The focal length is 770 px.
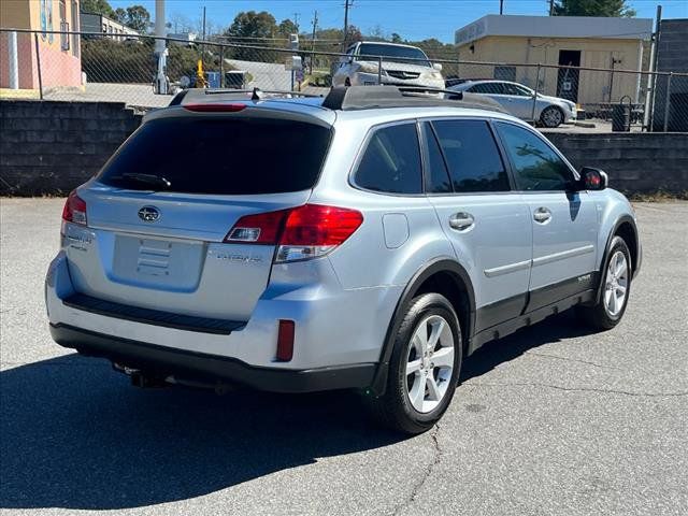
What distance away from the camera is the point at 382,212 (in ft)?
12.9

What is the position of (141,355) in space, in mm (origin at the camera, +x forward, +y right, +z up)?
(3881, -1020, -489)

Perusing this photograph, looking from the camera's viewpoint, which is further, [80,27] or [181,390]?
[80,27]

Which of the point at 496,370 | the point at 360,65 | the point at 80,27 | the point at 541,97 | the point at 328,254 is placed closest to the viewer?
the point at 328,254

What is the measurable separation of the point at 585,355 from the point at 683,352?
78 centimetres

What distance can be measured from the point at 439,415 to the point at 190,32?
34078 mm

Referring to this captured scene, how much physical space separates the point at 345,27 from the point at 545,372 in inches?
2851

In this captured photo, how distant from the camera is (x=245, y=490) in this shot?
12.1 feet

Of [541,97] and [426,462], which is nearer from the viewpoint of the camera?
[426,462]

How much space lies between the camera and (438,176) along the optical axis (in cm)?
450

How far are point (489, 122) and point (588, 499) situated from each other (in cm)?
258

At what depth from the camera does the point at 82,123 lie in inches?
507

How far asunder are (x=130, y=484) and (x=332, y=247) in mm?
1508

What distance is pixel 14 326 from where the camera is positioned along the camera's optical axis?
20.6ft

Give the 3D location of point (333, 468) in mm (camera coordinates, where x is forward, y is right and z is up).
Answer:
(3951, -52, -1077)

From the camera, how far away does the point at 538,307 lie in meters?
5.39

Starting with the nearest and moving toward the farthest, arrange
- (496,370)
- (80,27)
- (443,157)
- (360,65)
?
(443,157)
(496,370)
(360,65)
(80,27)

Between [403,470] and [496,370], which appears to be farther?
[496,370]

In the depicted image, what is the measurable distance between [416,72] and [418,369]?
13.7m

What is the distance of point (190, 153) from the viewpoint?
4113mm

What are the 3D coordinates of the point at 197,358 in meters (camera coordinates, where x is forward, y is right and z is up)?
(3.70, -0.70, -0.48)

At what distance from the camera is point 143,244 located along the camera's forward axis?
395cm

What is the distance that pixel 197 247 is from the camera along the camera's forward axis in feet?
12.4
